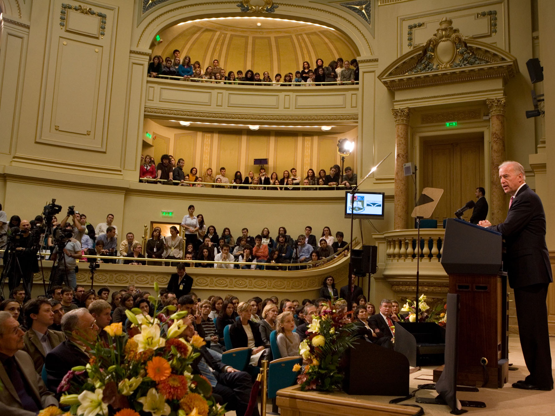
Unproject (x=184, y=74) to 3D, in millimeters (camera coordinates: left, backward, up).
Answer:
(2323, -13742, 3350)

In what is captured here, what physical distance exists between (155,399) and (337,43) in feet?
46.2

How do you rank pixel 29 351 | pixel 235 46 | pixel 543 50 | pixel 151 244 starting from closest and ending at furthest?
1. pixel 29 351
2. pixel 543 50
3. pixel 151 244
4. pixel 235 46

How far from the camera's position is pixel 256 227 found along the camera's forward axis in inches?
508

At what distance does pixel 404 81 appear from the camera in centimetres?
1150

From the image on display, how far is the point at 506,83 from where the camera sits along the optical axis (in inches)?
427

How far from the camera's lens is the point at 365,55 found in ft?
42.2

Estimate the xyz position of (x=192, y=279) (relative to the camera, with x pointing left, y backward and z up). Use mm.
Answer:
(1470, -9496, -1234)

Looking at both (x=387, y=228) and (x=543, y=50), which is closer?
(x=543, y=50)

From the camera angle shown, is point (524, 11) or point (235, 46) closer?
point (524, 11)

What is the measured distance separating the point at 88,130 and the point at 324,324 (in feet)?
35.1

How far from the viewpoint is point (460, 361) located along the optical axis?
2882mm

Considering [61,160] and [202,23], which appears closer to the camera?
[61,160]

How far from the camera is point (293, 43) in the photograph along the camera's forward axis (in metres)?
15.0

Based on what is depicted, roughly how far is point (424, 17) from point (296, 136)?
182 inches

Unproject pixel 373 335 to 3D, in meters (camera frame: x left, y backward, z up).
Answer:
(-1.00, -5.68, -1.33)

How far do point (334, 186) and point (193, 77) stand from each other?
4506mm

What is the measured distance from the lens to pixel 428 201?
814 cm

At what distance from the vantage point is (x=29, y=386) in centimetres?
270

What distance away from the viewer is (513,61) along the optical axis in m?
10.4

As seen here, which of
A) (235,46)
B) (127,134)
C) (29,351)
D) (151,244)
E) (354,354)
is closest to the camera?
(354,354)

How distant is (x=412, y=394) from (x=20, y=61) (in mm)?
11733

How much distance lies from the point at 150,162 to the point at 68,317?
10.1 metres
